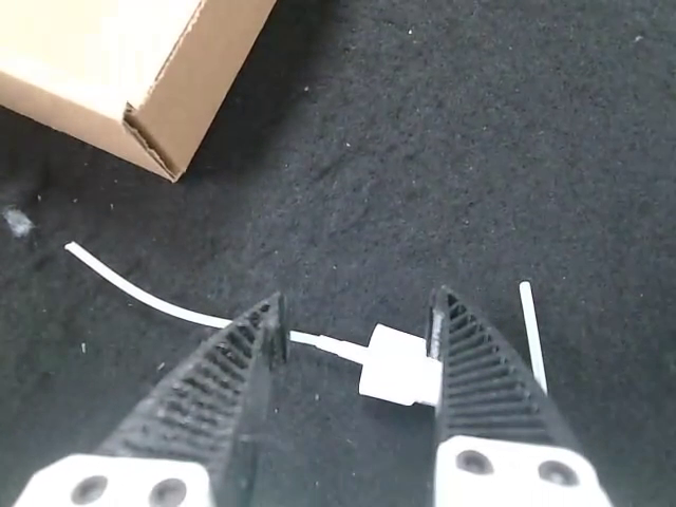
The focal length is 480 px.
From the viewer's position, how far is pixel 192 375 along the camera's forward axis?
0.321ft

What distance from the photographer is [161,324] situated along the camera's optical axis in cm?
17.1

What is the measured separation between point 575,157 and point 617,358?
0.075 meters

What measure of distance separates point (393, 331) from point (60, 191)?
133 millimetres

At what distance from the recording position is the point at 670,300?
0.567ft

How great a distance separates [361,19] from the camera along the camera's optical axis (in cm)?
19.4

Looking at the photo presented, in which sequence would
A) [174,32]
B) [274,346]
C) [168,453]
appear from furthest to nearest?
[174,32] → [274,346] → [168,453]

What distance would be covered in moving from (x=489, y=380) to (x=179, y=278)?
117 mm

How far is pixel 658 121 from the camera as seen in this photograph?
0.186m

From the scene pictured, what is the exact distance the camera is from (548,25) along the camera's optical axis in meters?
0.193

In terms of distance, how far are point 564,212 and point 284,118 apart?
111mm

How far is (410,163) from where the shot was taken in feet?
0.598

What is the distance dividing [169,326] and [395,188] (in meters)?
0.097

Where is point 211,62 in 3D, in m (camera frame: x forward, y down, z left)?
(0.165, -0.064, 0.041)

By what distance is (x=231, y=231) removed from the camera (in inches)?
6.98

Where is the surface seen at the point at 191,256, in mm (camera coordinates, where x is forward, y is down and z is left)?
(175, 2, 51)

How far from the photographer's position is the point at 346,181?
0.593 ft

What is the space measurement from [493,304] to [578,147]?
70 mm

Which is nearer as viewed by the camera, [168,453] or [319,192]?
[168,453]

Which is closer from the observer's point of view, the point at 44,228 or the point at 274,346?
the point at 274,346

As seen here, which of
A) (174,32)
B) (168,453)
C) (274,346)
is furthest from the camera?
(174,32)

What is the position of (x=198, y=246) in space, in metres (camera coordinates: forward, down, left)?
(0.176, -0.001, 0.049)

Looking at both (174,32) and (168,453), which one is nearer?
(168,453)
